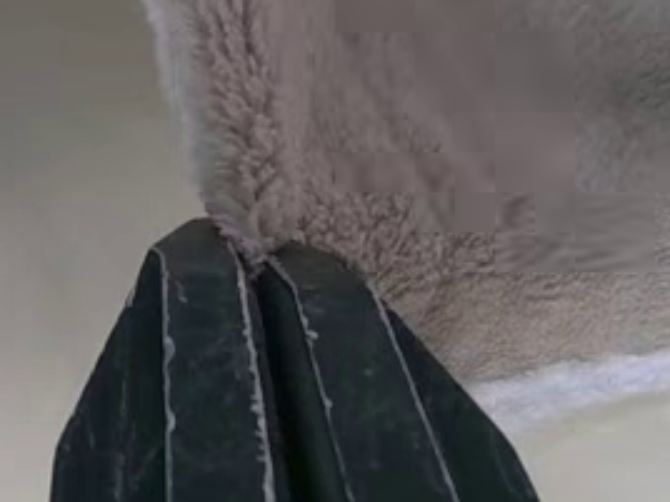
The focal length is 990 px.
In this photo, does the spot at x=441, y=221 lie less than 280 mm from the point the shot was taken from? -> Yes
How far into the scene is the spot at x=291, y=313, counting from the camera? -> About 76 mm
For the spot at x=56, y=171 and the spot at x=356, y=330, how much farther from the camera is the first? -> About 97 mm
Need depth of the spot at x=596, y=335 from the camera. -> About 124 mm
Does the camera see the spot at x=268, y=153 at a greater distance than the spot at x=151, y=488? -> Yes
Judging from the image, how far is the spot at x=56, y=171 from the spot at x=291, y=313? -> About 108 mm
